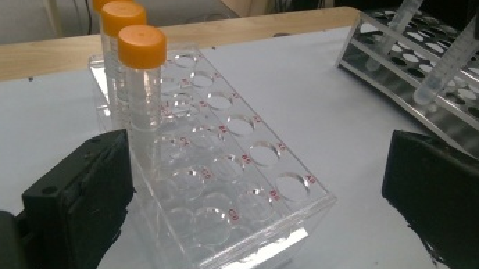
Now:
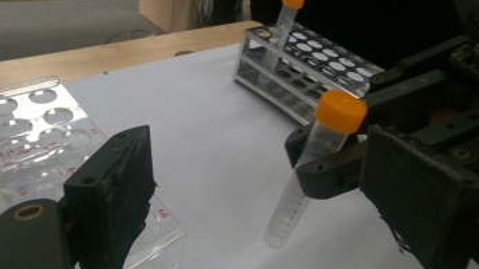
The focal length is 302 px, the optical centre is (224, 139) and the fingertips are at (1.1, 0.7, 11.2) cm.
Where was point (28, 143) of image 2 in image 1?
[178, 99]
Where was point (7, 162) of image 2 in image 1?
[166, 113]
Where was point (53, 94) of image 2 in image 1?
[192, 59]
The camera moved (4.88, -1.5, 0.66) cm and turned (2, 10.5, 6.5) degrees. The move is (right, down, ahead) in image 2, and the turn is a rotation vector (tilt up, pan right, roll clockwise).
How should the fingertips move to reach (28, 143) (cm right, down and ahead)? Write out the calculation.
Same point in image 1: (178, 99)
Lens distortion: small
With the camera's turn undone = (178, 99) rotated by (-2, -10.5, -6.5) degrees = (116, 117)
Disparity in x = 116 - 28 = 88 px
Pixels from centre = 116 - 224 = -108 px
Depth = (focal length * move right - pixels from centre * move ahead) / disparity = (302 * 4.88 - (-108) * 0.66) / 88 = (1473.76 - (-71.28)) / 88 = 1545.04 / 88 = 17.6 cm
Right of the camera: about -11.6 cm
Down from the camera: about 0.3 cm
From the fingertips = (right, down, depth) - fingertips = (-11.6, 0.3, 17.6) - (1.1, 0.7, 11.2) = (-12.7, -0.4, 6.4) cm
Between the fingers? no
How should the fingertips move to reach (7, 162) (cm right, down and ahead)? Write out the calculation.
Same point in image 1: (166, 113)
Lens distortion: small
With the camera's turn undone = (166, 113) rotated by (-2, -10.5, -6.5) degrees = (104, 133)
Disparity in x = 104 - 7 = 97 px
Pixels from centre = 104 - 224 = -120 px
Depth = (focal length * move right - pixels from centre * move ahead) / disparity = (302 * 4.88 - (-120) * 0.66) / 97 = (1473.76 - (-79.2)) / 97 = 1552.96 / 97 = 16.0 cm
Right of the camera = (x - centre x) * depth / focal length = (7 - 224) * 16.0 / 302 = -11.5 cm
Down from the camera = (y - centre y) * depth / focal length = (162 - 139) * 16.0 / 302 = 1.2 cm
From the fingertips = (right, down, depth) - fingertips = (-11.5, 1.2, 16.0) - (1.1, 0.7, 11.2) = (-12.6, 0.5, 4.8) cm
Between the fingers? no
